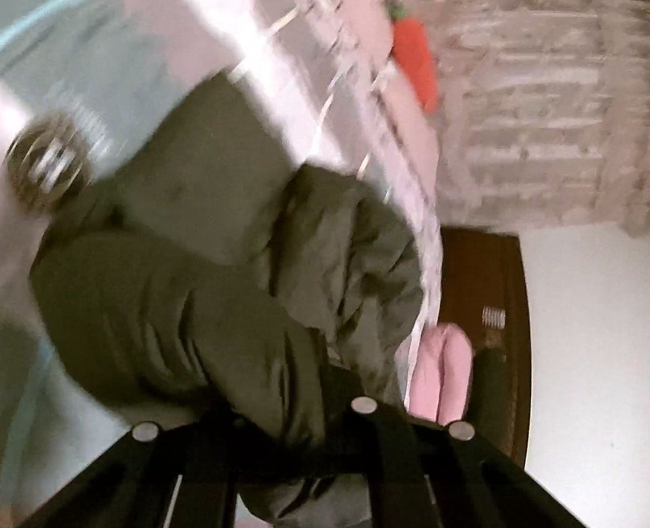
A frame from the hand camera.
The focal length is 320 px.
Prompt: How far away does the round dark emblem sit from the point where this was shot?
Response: 144 mm

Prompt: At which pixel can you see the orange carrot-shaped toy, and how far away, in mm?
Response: 416,62, 1107 mm

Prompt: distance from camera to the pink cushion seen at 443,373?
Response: 1123 mm

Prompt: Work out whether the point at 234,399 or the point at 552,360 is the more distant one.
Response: the point at 552,360

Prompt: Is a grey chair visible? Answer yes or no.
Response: no

